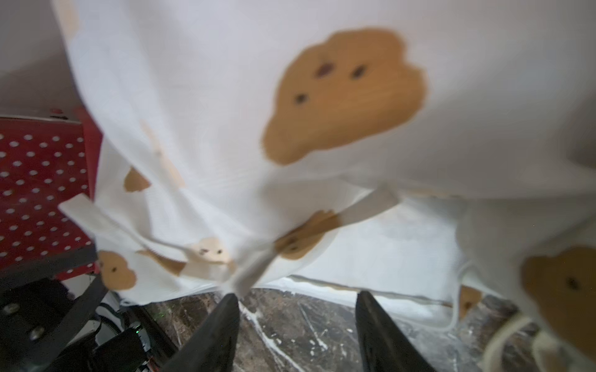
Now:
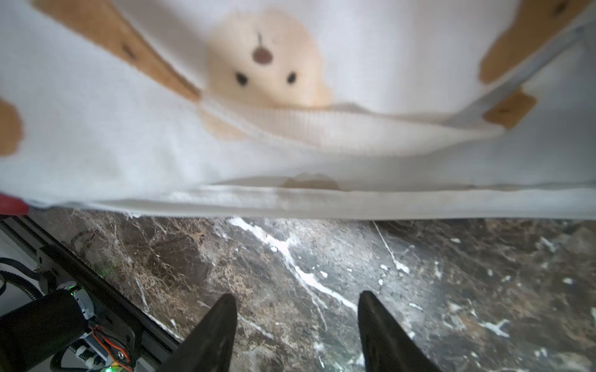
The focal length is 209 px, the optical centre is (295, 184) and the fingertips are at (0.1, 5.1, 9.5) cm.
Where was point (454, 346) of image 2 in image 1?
out of view
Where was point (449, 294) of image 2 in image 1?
[353, 369]
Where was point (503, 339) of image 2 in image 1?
out of view
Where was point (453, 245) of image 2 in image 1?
[348, 334]
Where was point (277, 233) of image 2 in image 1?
[249, 307]
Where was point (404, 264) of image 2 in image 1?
[323, 342]
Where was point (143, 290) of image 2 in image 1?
[178, 333]
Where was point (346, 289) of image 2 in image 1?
[293, 354]
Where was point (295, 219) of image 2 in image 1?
[258, 299]
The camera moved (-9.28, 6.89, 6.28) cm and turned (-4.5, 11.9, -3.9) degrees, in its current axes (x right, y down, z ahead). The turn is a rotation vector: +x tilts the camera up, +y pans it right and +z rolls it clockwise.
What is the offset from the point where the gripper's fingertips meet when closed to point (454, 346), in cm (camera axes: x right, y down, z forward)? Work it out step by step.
In image 1: out of view, so can't triangulate
Depth by eye ≈ 13.1 cm
Right of the camera ≈ 10.0 cm
Down from the camera ≈ 9.5 cm
From the fingertips = (right, down, depth) - fingertips = (10.0, 9.5, 13.1) - (0.1, 5.1, 9.5) = (9.9, 4.4, 3.6) cm
Between the fingers? no
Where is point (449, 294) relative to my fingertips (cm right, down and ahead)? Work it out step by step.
In image 1: (353, 369)
Lens distortion: small
Without the rotation = (353, 369) rotated by (4.5, -11.9, 3.9) degrees = (295, 339)
Disparity in x = 295 - 449 = -154 px
Pixels from centre = 295 - 295 = 0 px
Depth = (focal length · move right - pixels from centre · move ahead) / disparity = (209 · (-9.28) - 0 · 6.28) / (-154) = (-1939.52 - 0) / (-154) = -1939.52 / (-154) = 12.6 cm
Right of the camera ≈ 9.3 cm
Down from the camera ≈ 6.2 cm
From the fingertips = (right, down, depth) - fingertips = (9.3, 6.2, 12.6) - (0.1, 5.1, 9.5) = (9.2, 1.1, 3.1) cm
Between the fingers? no
